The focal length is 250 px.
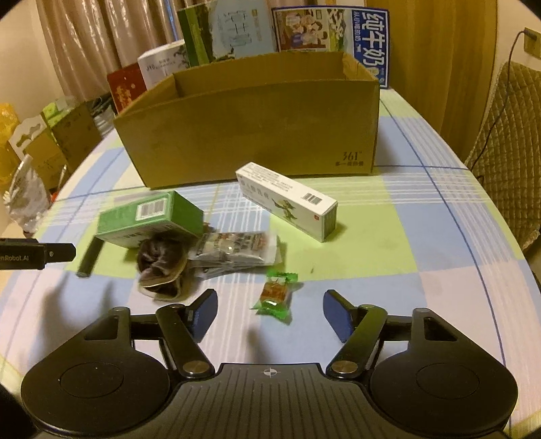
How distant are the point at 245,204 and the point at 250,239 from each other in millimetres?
83

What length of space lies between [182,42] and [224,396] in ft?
2.142

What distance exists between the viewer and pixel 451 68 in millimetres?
505

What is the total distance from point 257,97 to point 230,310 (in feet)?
0.700

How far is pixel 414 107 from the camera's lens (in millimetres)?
635

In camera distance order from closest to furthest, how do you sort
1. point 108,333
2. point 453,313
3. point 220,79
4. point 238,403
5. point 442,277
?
point 238,403
point 108,333
point 453,313
point 442,277
point 220,79

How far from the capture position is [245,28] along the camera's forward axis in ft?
1.369

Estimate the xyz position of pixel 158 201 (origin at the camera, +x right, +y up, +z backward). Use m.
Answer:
(-0.100, 0.029, -0.211)

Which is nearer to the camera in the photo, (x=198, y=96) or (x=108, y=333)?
(x=108, y=333)

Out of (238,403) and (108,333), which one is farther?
(108,333)

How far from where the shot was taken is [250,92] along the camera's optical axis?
235mm

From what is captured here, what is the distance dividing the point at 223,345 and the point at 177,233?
4.31 inches

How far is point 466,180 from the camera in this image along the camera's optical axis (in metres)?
0.279

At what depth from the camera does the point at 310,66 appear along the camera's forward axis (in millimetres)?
370

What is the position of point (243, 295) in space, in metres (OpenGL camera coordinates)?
(-0.023, -0.055, -0.220)

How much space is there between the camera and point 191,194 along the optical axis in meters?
0.334

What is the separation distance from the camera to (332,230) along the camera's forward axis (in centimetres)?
25.2

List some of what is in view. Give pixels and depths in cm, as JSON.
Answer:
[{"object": "green carton", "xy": [148, 216], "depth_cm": 21.0}, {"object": "bench", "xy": [439, 236], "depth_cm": 22.8}, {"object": "green-wrapped candy", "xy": [275, 293], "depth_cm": 20.2}, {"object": "printed foil packet", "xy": [236, 251], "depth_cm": 22.3}, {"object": "dark hair scrunchie", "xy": [162, 266], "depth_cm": 20.5}, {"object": "open cardboard box", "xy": [251, 131], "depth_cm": 27.4}]
